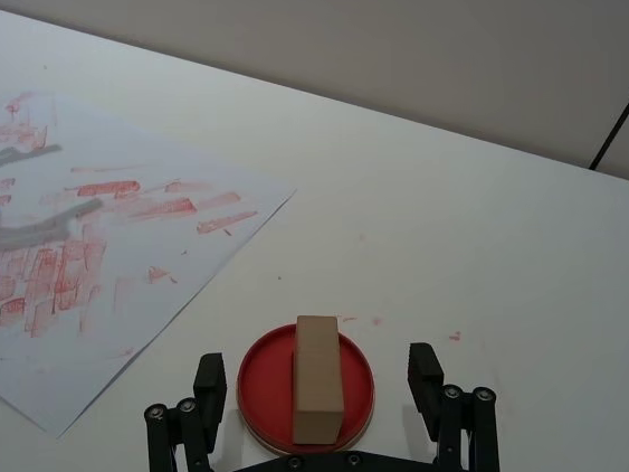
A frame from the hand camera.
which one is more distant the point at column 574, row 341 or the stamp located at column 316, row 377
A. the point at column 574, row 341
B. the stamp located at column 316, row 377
A
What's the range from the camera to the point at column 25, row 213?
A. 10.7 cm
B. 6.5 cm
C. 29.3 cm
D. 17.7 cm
C
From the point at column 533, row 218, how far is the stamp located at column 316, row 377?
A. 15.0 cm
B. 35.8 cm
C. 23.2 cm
C
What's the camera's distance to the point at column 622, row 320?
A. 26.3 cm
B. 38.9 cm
A
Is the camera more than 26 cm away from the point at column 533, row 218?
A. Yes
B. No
A
